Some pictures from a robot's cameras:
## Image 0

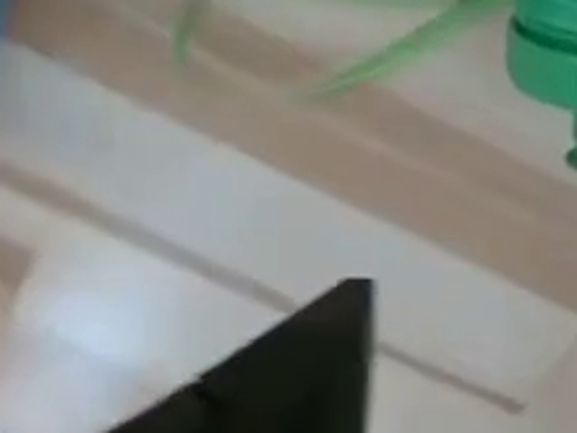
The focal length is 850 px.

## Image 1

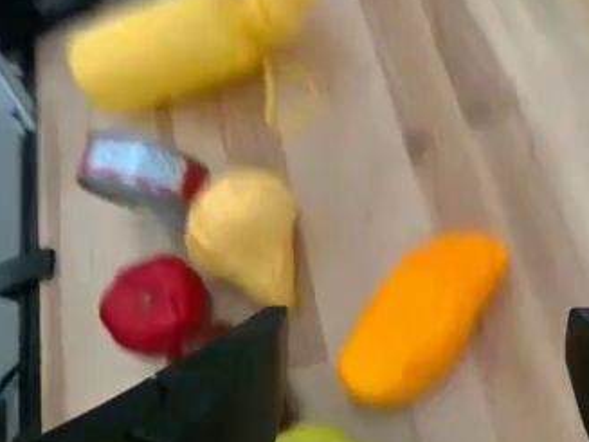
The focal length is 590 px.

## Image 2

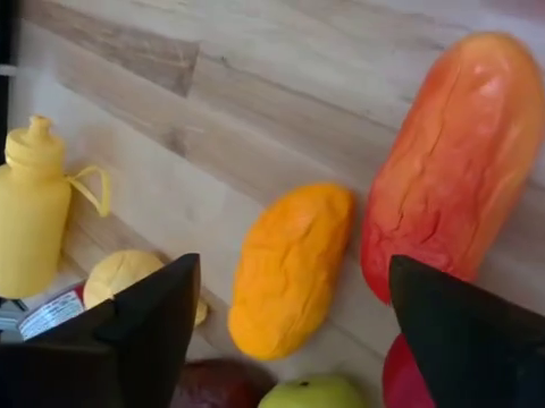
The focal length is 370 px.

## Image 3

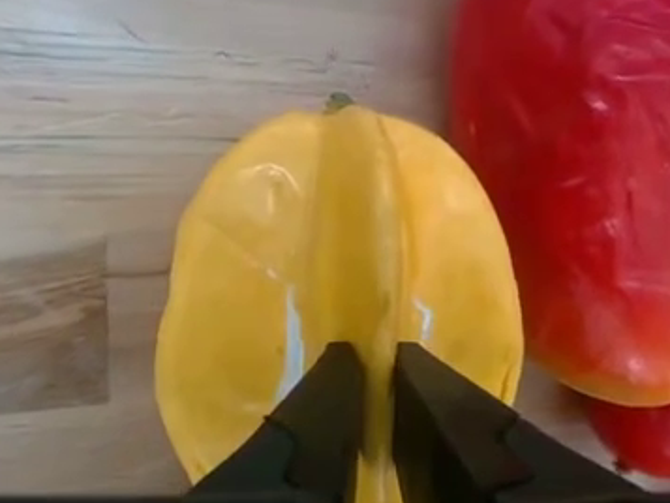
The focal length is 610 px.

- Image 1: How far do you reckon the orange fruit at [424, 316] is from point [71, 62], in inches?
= 13.2
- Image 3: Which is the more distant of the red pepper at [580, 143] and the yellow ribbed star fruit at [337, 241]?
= red pepper
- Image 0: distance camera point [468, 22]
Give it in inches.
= 8.4
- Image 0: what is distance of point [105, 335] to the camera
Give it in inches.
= 11.3
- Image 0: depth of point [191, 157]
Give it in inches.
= 9.8
